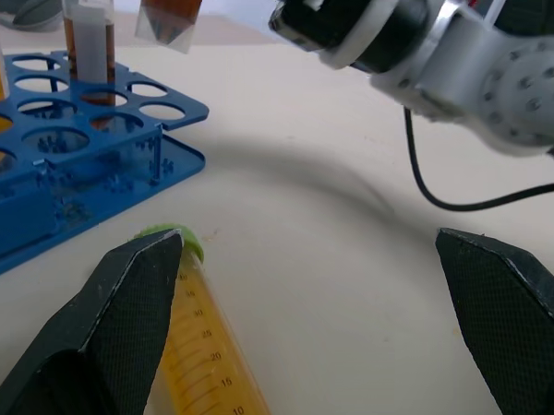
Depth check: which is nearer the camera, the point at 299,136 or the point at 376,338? the point at 376,338
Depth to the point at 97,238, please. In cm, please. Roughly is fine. around 18 centimeters
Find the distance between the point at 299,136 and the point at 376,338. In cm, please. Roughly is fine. around 22 centimeters
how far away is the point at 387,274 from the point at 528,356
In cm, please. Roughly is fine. around 14 centimeters
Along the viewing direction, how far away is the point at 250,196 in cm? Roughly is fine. around 24 centimeters
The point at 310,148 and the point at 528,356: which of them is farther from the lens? the point at 310,148
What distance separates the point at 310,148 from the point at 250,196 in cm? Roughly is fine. around 11 centimeters
